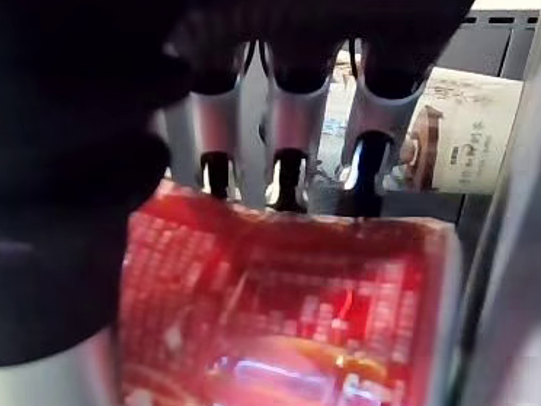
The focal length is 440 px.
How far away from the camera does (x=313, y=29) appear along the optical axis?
0.08 meters

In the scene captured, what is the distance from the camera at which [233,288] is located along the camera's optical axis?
0.307ft

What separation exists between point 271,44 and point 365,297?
0.05 meters

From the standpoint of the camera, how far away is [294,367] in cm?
8.5

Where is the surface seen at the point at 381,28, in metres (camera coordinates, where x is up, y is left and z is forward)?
(0.031, -0.019, 0.086)

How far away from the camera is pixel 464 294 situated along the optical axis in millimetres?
105

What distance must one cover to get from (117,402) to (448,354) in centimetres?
6.5

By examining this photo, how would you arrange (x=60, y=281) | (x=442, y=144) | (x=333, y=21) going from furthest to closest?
(x=442, y=144)
(x=333, y=21)
(x=60, y=281)

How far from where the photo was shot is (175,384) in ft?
0.28

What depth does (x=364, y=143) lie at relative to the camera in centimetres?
14.3

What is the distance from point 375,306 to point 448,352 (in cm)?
1.6

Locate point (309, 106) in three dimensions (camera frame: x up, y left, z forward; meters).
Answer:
(0.028, -0.011, 0.139)

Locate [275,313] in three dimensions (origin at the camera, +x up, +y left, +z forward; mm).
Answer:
(-23, -1, 90)

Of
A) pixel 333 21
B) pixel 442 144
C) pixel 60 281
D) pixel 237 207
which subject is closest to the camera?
pixel 60 281

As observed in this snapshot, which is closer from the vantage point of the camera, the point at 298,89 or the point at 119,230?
the point at 119,230

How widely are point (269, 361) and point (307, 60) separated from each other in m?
0.07

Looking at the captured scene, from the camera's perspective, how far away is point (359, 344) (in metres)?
0.09

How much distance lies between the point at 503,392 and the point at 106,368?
0.06 meters

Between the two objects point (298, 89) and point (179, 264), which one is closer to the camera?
point (179, 264)

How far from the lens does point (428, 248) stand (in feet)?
0.32

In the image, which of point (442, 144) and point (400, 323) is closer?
point (400, 323)

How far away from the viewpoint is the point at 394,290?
92 mm

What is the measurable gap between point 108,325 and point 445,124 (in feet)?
0.80
